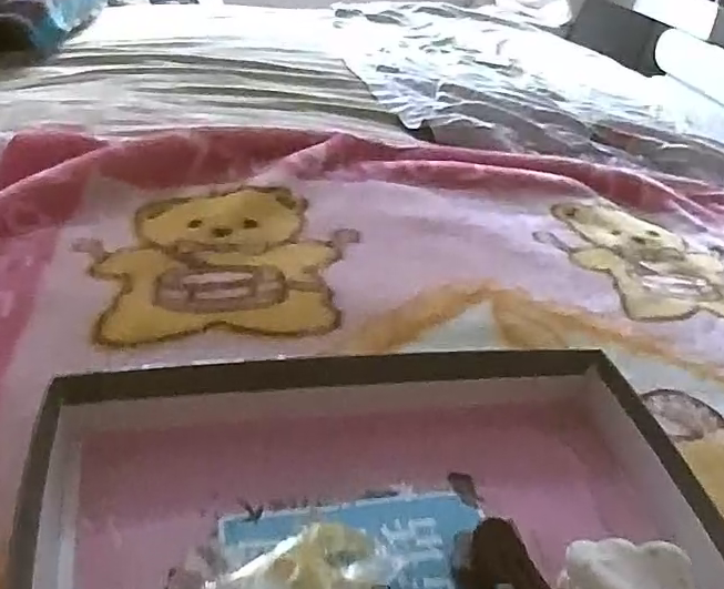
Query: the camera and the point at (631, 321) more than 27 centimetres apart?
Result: yes
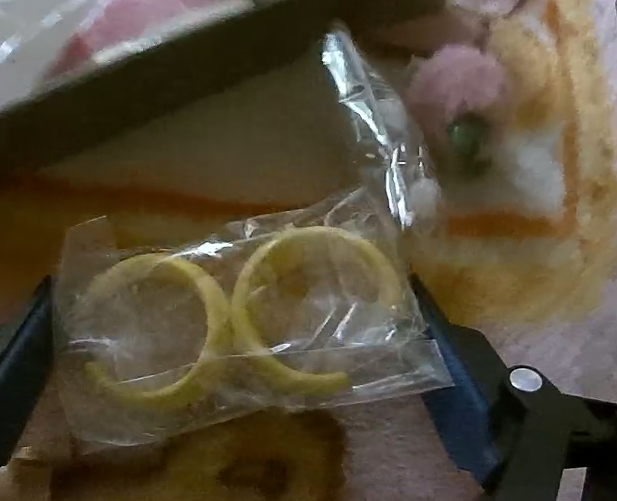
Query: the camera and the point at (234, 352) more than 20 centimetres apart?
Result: no
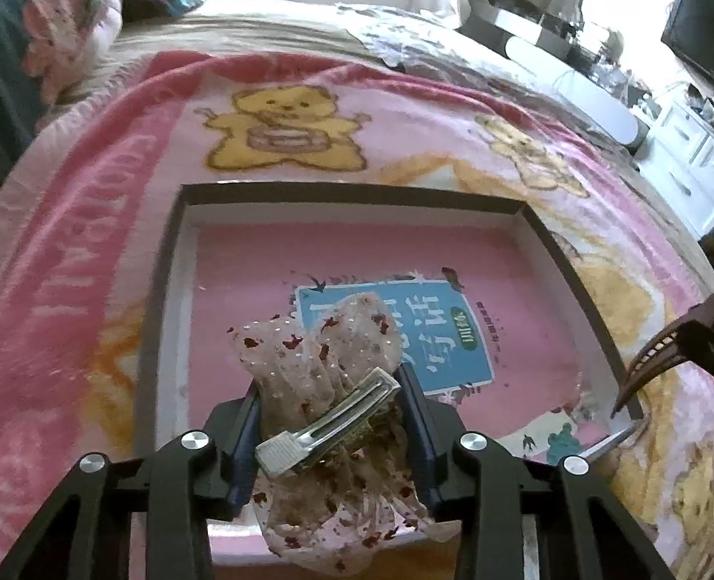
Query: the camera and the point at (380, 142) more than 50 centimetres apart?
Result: no
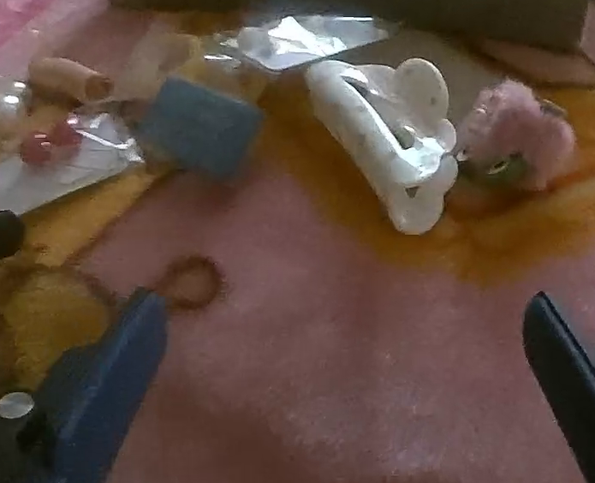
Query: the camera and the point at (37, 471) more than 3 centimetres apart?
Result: yes
